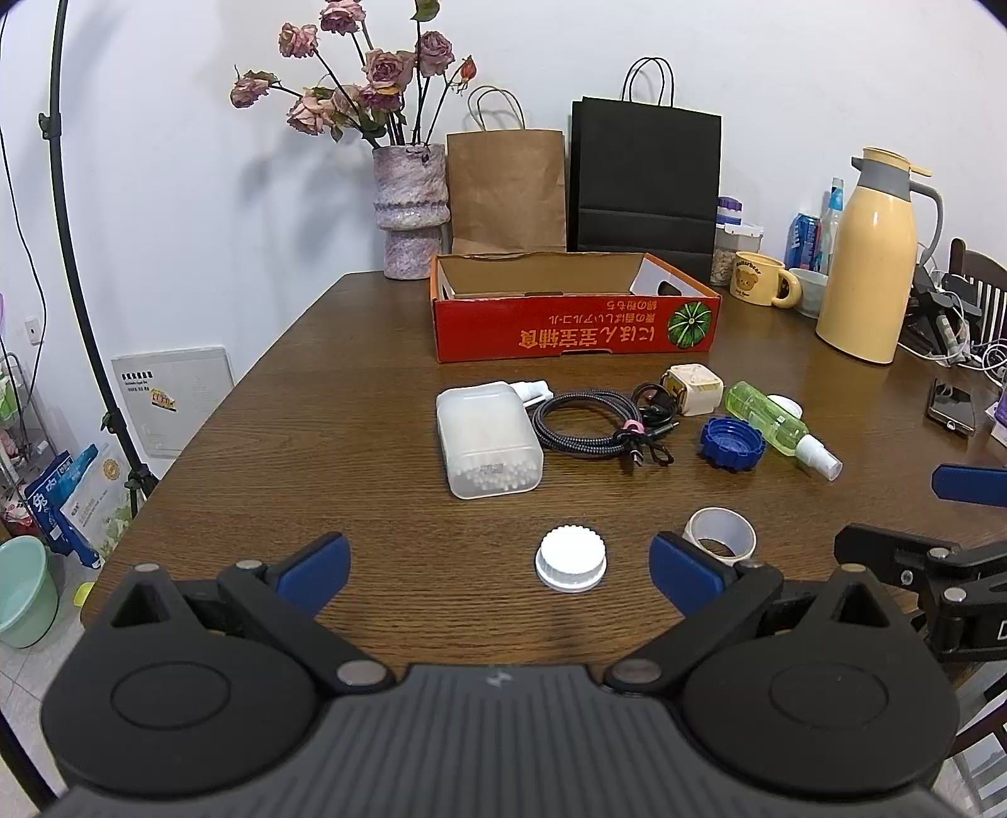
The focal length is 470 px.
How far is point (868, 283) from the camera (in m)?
0.488
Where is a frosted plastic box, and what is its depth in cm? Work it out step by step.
Position in the image: (491, 447)
Endpoints: (442, 447), (534, 433)
Size in the image = √((534 − 442)² + (447 − 433)²) = 93 px
Physical size ≈ 6.4 cm
Depth = focal length × physical size / size in the image = 470 × 6.4 / 93 = 32.3 cm
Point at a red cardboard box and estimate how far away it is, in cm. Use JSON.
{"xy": [526, 305], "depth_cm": 46.8}
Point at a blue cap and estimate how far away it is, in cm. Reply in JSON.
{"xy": [729, 441], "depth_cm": 35.3}
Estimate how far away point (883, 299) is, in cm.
48.3
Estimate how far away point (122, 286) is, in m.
0.863
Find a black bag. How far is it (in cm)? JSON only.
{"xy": [645, 166], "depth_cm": 68.4}
